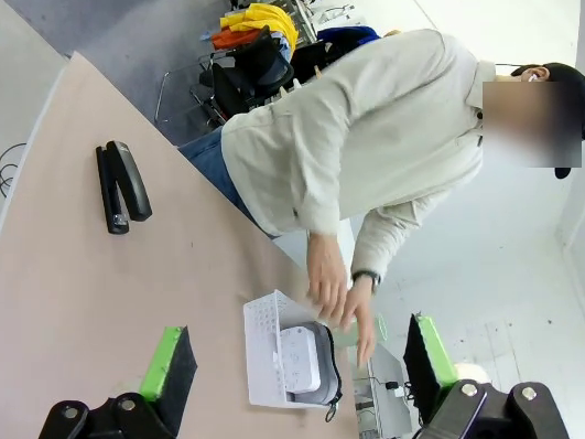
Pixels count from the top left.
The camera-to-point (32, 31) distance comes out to 1.39 meters.
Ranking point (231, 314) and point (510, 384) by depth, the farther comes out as point (510, 384).
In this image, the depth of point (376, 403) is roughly 1.92 meters.
